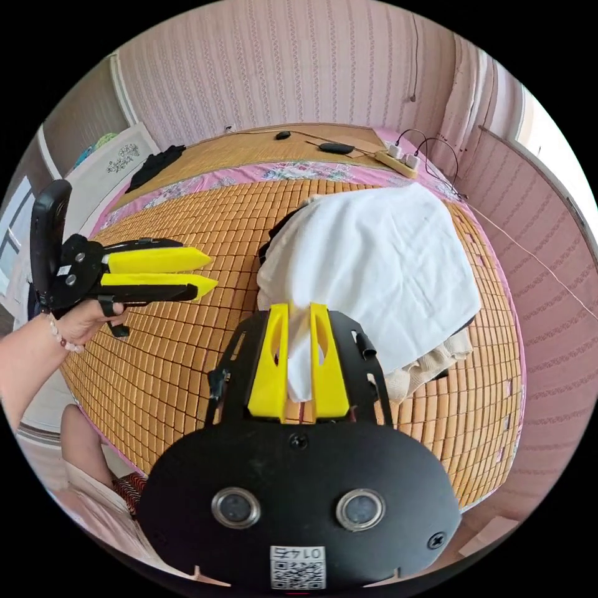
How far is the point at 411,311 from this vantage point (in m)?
0.18

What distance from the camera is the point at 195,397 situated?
24.9 cm

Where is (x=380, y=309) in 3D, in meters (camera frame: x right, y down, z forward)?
(0.088, 0.006, 0.178)

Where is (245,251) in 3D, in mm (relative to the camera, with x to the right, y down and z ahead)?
(-124, -119, 374)

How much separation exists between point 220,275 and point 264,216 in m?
0.20

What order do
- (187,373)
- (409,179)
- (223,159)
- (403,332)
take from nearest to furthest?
(403,332) < (187,373) < (409,179) < (223,159)

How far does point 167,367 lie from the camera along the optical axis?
0.892 feet

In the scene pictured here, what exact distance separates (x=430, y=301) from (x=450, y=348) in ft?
0.29

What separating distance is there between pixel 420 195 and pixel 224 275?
41.0 cm

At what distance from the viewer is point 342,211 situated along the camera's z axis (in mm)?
200

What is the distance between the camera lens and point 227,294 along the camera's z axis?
0.33 m

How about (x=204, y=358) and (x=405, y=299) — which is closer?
(x=405, y=299)

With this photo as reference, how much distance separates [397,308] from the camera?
0.589ft

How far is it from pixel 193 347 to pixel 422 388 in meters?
0.41

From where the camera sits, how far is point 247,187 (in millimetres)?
503

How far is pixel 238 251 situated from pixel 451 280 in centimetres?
40.7

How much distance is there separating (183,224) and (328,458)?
0.64m

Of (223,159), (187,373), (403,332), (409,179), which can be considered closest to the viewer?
(403,332)

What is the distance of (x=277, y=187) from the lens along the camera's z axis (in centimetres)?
49.0

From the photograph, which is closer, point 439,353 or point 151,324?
point 439,353

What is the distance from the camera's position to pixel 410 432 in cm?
20.2

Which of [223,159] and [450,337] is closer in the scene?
[450,337]

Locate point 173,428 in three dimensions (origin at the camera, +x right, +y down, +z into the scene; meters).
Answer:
(-0.235, 0.231, 0.223)
